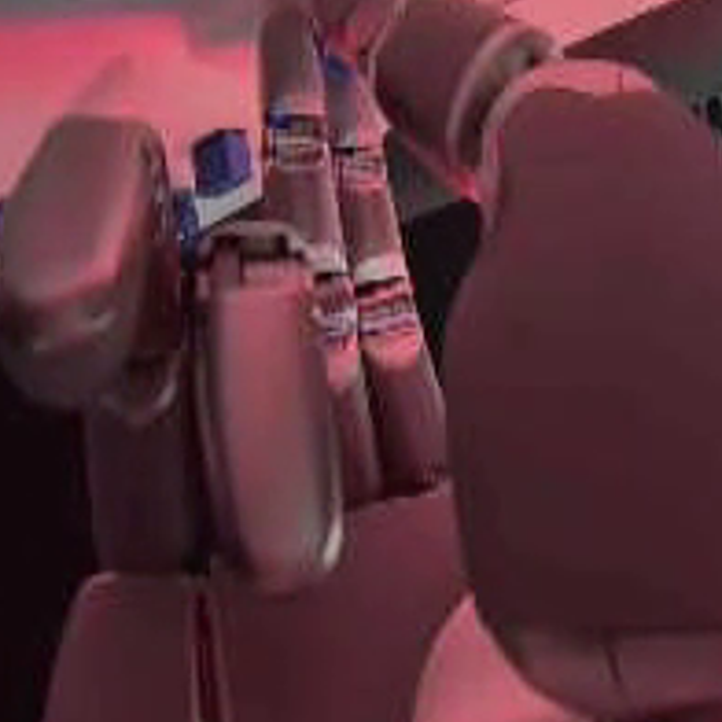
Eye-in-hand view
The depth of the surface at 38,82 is 12.1 centimetres.
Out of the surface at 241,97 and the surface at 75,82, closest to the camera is the surface at 75,82.
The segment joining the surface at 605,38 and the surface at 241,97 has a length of 18.5 centimetres.
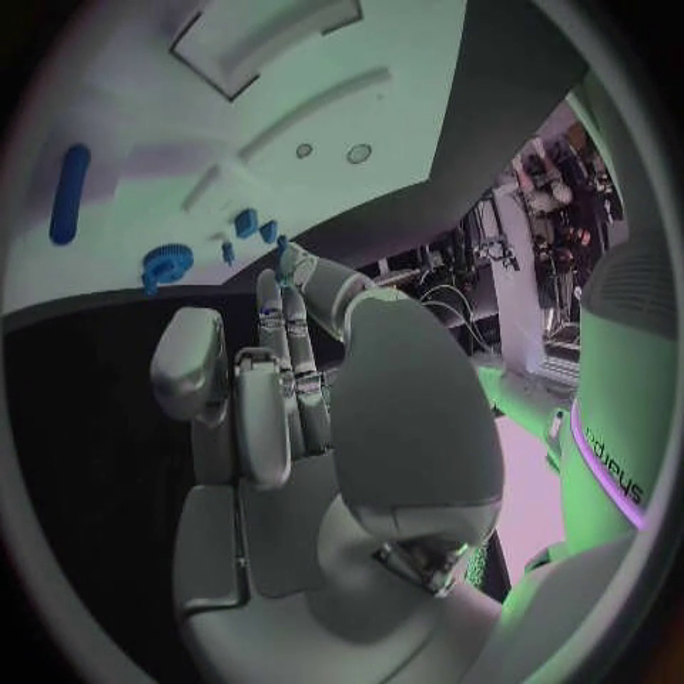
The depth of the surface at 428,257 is 120.2 centimetres.
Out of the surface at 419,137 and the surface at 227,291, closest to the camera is the surface at 419,137.
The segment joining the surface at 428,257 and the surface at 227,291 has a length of 125.3 centimetres.
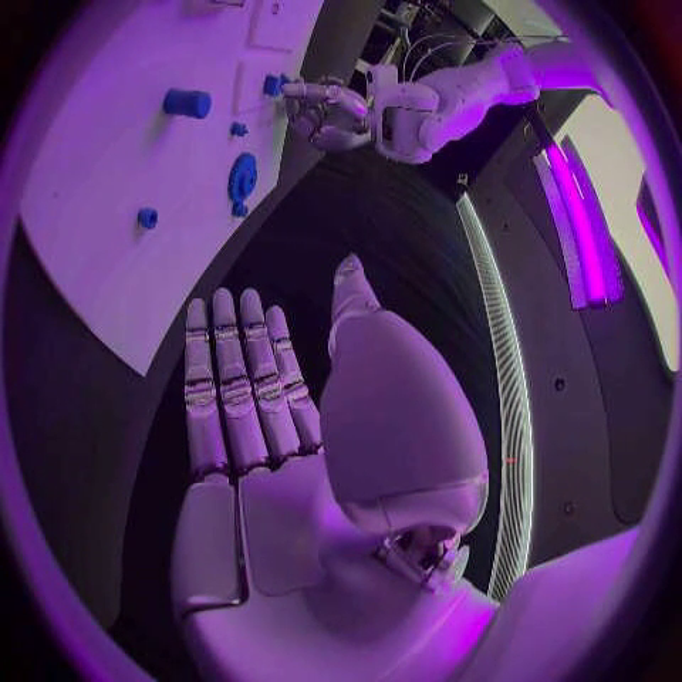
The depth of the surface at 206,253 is 22.6 centimetres.
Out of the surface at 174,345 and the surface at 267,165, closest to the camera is the surface at 174,345.
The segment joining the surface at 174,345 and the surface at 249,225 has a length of 24.7 centimetres.
